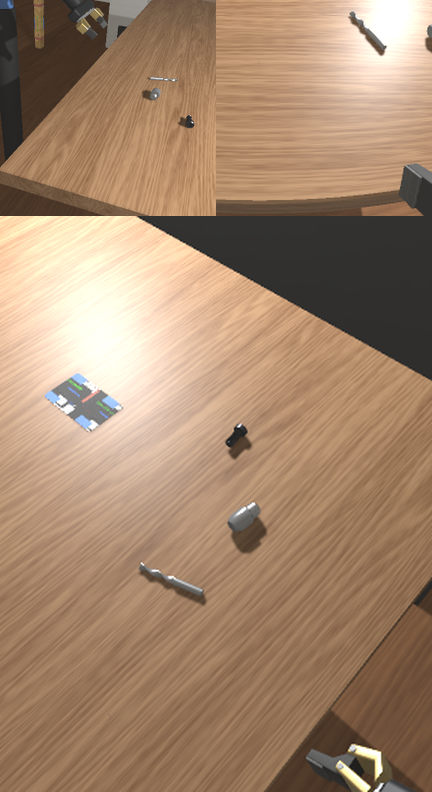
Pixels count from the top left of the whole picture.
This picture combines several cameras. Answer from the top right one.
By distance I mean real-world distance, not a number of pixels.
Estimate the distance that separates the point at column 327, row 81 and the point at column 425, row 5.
~23.4cm

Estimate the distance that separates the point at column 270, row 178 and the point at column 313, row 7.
~22.5cm

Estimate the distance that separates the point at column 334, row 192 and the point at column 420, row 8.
~29.8cm

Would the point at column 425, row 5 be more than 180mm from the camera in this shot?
yep

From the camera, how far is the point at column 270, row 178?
~19.3cm

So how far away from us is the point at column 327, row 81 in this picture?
~25.9cm

